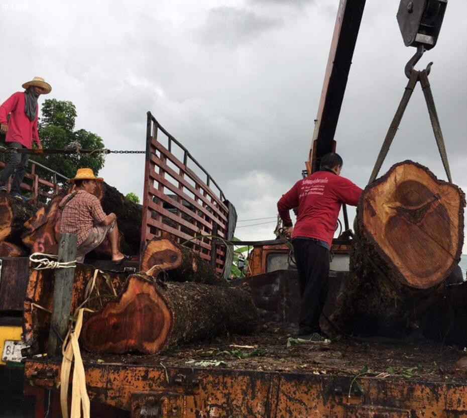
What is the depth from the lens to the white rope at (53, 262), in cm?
262.9
